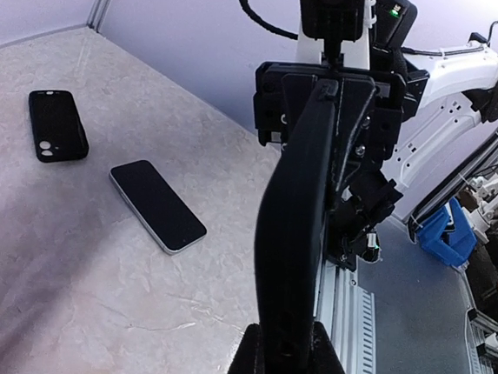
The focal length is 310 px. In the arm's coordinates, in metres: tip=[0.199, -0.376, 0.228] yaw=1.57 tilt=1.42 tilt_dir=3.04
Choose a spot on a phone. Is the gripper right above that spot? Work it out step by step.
Phone: pixel (161, 210)
Going straight down, the gripper lands: below the image
Gap right in the image ~ -0.044 m
Gap up in the image ~ 0.232 m
Image right, in the arm's axes = (cos(yaw), sin(yaw)) = (cos(1.57), sin(1.57)) = (0.001, 1.000)
Image up, in the arm's axes = (-sin(yaw), cos(yaw)) = (-1.000, 0.001)
Move = gap right * image right + gap up * image up = -0.044 * (0.001, 1.000) + 0.232 * (-1.000, 0.001) = (-0.232, -0.044) m
New position = tip + move = (0.199, -0.376) + (-0.232, -0.044) = (-0.033, -0.420) m
Length of the move = sqrt((-0.232)**2 + (-0.044)**2) = 0.236 m
Lined up (within 0.02 m)? 0.236 >= 0.02, so no
